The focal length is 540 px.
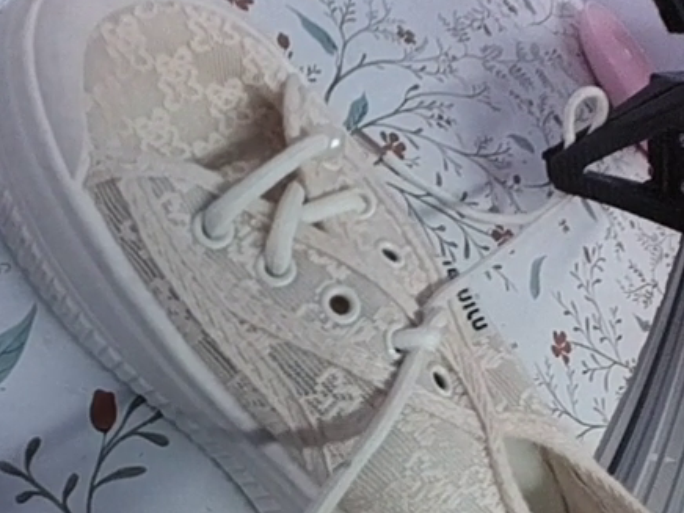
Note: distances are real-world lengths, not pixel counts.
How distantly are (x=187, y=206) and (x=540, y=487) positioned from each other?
0.112m

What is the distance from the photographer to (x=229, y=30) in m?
0.137

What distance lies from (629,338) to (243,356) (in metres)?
0.294

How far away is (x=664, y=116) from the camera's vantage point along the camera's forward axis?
197 millimetres

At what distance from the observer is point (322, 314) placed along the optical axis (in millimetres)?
108

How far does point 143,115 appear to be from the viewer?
0.397 feet

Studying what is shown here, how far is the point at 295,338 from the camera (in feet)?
0.343

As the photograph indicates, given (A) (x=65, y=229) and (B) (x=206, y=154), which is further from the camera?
(B) (x=206, y=154)

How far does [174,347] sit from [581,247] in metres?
0.274

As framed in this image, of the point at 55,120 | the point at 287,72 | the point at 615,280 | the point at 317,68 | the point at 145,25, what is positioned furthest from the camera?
the point at 615,280

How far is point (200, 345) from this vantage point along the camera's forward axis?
0.101 metres

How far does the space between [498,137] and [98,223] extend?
0.805 ft

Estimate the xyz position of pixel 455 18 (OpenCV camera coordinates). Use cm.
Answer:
(7.8, -15.8, 32.8)

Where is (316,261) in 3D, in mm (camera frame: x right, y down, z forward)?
(-5, 1, 113)

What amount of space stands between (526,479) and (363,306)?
0.064m

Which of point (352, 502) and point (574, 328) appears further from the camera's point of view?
point (574, 328)

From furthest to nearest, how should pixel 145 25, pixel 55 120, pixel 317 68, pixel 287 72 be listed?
pixel 317 68 > pixel 287 72 > pixel 145 25 > pixel 55 120

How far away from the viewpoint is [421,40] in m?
0.288

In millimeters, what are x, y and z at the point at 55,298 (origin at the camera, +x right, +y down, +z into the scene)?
(-70, 10, 119)

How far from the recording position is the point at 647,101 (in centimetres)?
20.9

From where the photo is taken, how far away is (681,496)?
11.56 inches

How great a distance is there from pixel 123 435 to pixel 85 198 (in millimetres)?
66

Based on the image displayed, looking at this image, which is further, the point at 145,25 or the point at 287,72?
the point at 287,72
